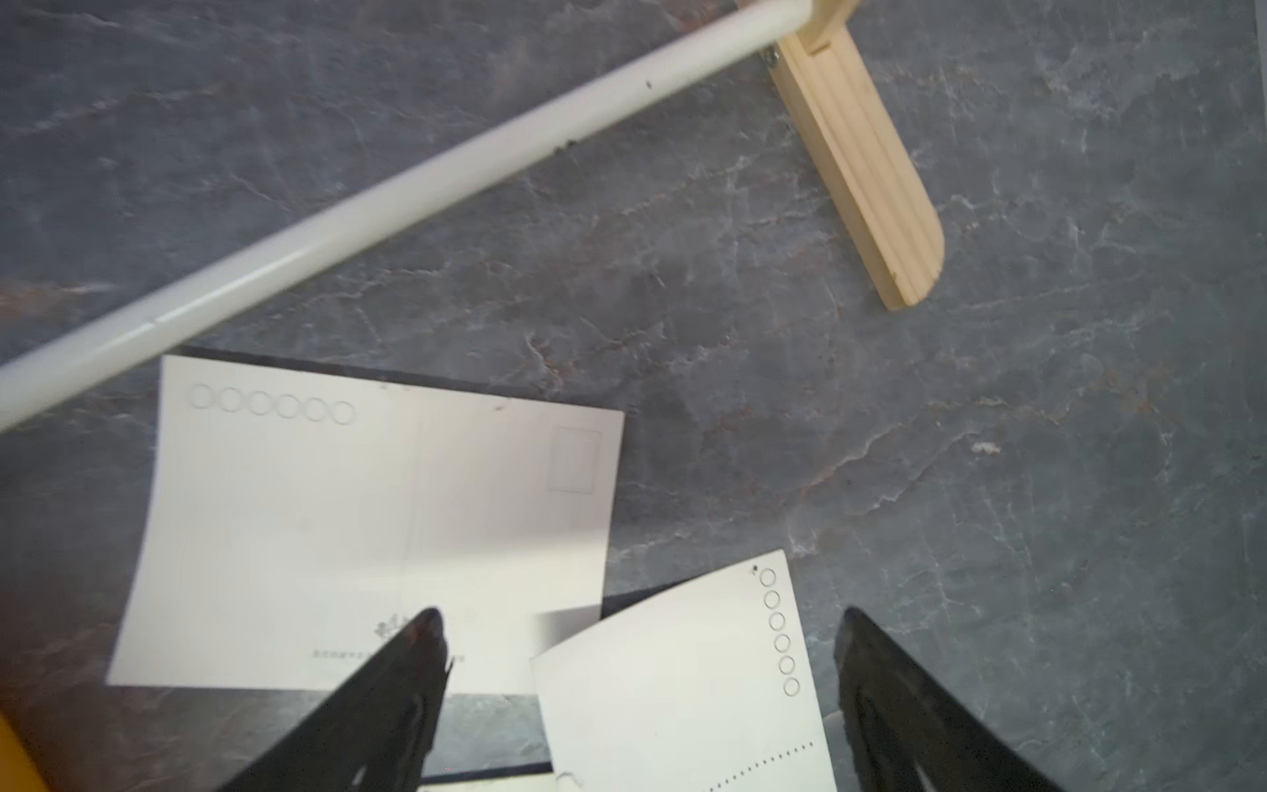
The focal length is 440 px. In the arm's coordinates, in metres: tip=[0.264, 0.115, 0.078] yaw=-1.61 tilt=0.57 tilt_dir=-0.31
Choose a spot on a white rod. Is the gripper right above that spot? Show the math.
White rod: pixel (116, 342)
Where the gripper would land: (608, 551)
Offset right in the image ≈ -0.138 m
Offset up in the image ≈ 0.062 m
Image right, in the arm's axes = (cos(yaw), sin(yaw)) = (cos(-1.61), sin(-1.61)) = (-0.039, -0.999)
Image up, in the arm's axes = (-sin(yaw), cos(yaw)) = (0.999, -0.039)
Move = offset right × image right + offset up × image up = -0.138 × (-0.039, -0.999) + 0.062 × (0.999, -0.039) = (0.067, 0.135) m
New position = tip + move = (0.264, 0.115) + (0.067, 0.135) = (0.331, 0.250) m
Distance to move = √(0.067² + 0.135²) = 0.151 m
Lined up (within 0.02 m)? 0.151 ≥ 0.02, so no
